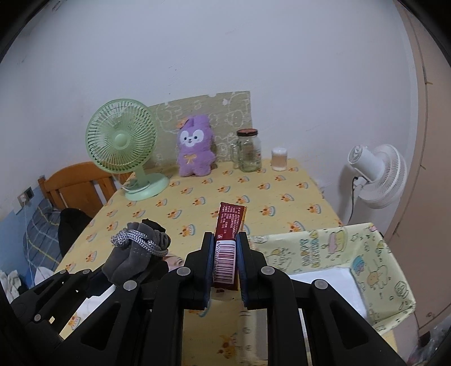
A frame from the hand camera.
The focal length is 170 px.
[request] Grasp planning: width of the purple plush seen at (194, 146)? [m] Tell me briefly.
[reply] Best guess: 0.122 meters.
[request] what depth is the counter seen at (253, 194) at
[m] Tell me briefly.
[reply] Estimated at 0.471 meters.
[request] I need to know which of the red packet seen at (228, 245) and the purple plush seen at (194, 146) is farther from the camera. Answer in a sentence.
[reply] The purple plush, it's more distant.
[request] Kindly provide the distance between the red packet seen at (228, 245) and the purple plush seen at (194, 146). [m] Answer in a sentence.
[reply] I'd say 0.511 meters.
